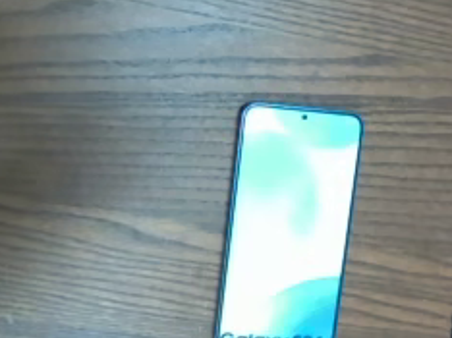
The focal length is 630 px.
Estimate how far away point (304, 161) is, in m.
0.375
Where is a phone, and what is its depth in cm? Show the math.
Position in the image: (300, 143)
Opposite edges: (229, 229), (346, 243)
Apparent size = sqrt((346 - 229)^2 + (243 - 229)^2) = 118 px
Real size: about 7.3 cm
Distance = focal length * real size / apparent size = 630 * 7.3 / 118 = 39.0 cm
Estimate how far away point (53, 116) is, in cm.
36.0
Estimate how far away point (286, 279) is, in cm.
38.1
